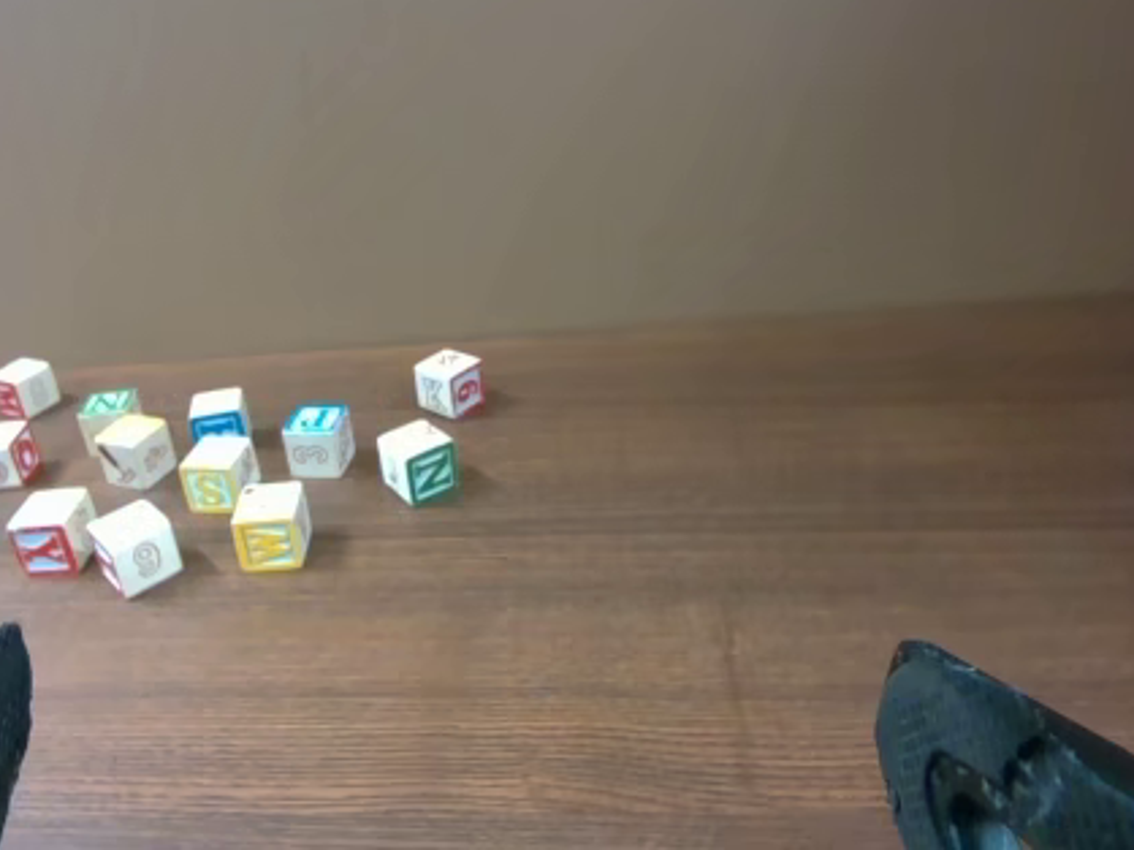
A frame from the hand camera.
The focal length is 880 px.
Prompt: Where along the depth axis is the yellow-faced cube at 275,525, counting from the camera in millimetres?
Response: around 408 mm

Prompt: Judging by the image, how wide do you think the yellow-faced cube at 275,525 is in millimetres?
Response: around 36 mm

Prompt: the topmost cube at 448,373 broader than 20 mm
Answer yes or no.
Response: yes

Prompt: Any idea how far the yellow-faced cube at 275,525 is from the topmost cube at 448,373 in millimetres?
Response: around 158 mm

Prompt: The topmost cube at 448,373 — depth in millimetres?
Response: around 526 mm

